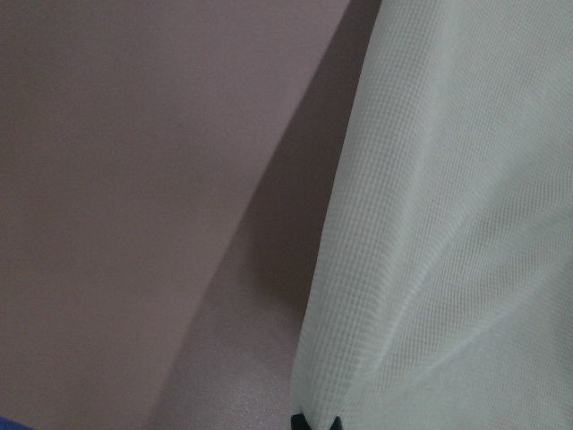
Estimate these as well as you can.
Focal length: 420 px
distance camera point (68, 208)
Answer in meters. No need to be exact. I'd say 0.20m.
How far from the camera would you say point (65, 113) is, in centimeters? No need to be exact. Depth: 20cm.
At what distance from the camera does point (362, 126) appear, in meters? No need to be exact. Roughly 0.18m from the viewpoint.
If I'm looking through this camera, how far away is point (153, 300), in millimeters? Around 209mm.
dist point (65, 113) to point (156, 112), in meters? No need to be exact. That's roughly 0.04m.
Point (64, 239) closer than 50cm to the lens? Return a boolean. true
